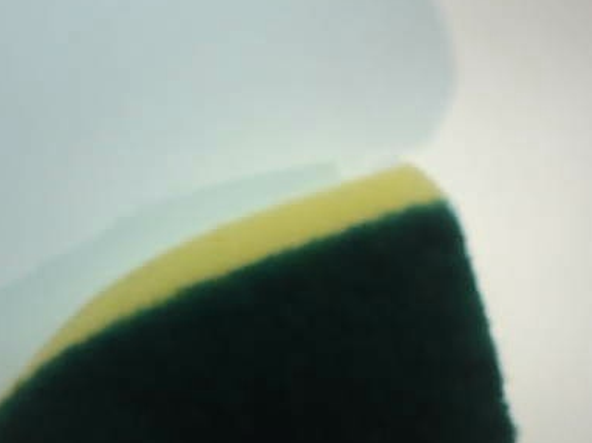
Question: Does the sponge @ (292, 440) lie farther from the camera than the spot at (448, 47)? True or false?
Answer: false

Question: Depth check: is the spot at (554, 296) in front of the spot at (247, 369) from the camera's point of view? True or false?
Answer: false

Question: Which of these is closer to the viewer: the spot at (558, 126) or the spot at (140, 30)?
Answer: the spot at (140, 30)

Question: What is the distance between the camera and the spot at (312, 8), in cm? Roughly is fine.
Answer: 11cm

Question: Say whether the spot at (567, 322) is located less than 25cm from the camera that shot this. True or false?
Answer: true

